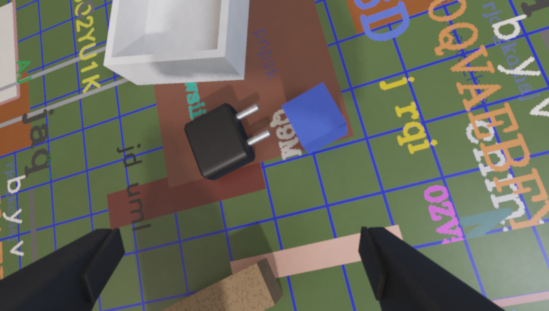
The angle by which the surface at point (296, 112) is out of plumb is 90°.
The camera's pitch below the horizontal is 73°.
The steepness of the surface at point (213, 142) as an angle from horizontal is 0°.
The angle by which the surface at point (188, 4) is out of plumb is 90°.
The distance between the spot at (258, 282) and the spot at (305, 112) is 10 cm.
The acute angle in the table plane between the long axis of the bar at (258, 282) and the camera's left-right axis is 26°.
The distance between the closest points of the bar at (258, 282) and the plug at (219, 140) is 6 cm.
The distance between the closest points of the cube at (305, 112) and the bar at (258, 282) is 7 cm.
